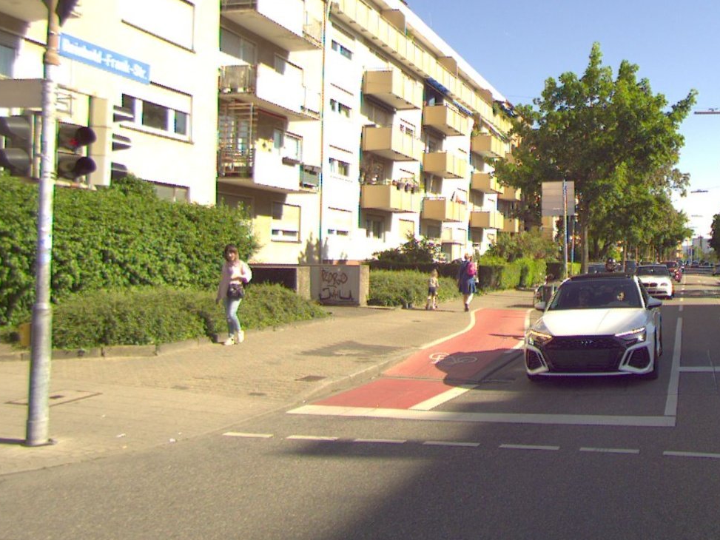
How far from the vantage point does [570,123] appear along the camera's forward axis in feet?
94.8

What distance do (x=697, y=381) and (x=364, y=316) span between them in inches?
380

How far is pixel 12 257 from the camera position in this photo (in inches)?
520

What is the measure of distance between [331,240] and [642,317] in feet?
82.4

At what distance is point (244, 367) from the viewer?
34.7ft

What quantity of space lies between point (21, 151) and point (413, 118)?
1463 inches

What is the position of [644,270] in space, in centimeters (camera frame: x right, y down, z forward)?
(1222, 6, 2990)

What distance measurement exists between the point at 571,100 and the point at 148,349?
77.1 feet

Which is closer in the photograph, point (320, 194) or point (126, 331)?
point (126, 331)

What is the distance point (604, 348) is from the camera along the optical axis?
9.19 meters

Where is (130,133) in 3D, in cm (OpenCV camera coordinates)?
(-621, -366, 2181)

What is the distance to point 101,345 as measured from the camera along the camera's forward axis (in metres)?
12.1

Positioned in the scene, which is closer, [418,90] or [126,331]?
[126,331]

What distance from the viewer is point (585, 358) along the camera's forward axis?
9.34 meters

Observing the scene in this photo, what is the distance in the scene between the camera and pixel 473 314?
1859 cm

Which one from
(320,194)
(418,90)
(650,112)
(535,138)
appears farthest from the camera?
(418,90)

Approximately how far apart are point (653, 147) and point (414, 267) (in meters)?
11.2

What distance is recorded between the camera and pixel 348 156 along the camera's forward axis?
35572 mm

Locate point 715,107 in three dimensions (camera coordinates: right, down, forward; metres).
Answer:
(15.77, -7.00, 30.16)

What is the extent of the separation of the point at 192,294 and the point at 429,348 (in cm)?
459

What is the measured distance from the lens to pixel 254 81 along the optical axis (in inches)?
995

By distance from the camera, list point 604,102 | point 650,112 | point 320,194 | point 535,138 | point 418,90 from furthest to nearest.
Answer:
1. point 418,90
2. point 320,194
3. point 535,138
4. point 604,102
5. point 650,112

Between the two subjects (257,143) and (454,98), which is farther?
(454,98)
